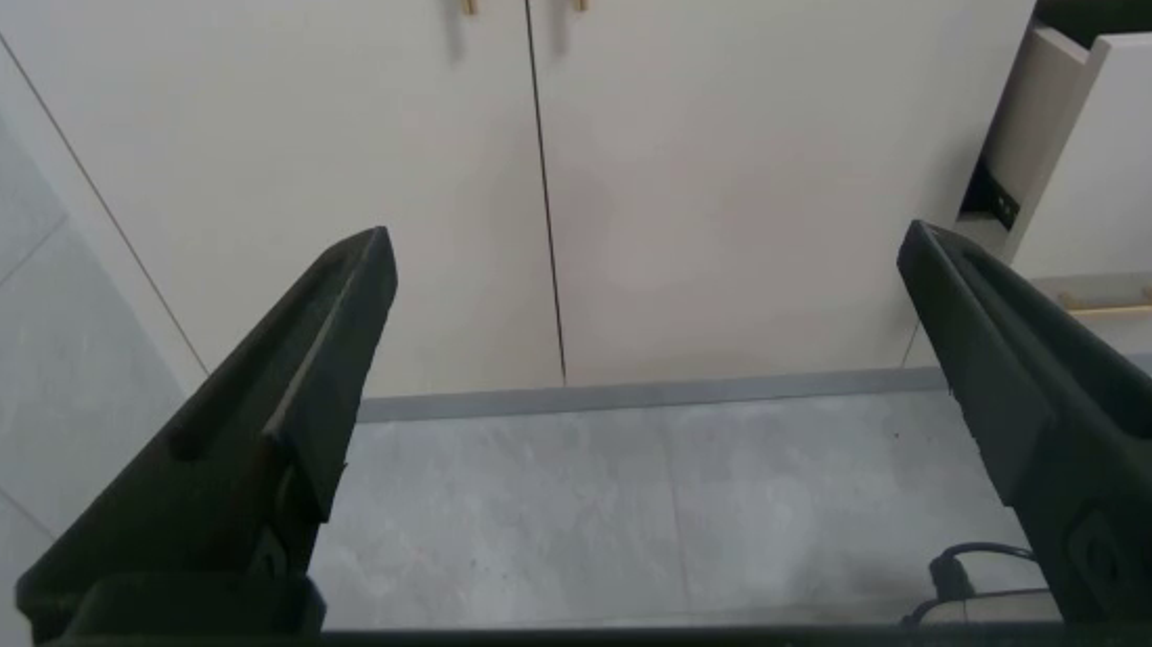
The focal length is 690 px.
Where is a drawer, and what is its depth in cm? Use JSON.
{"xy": [1136, 109], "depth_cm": 51.5}
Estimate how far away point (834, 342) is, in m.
0.79
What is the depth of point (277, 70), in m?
0.54
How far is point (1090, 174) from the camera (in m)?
0.55
